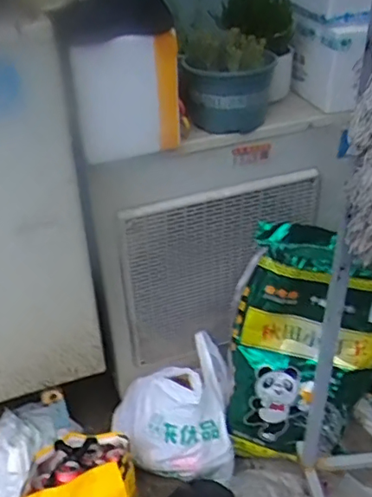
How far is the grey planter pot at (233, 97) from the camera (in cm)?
124.4
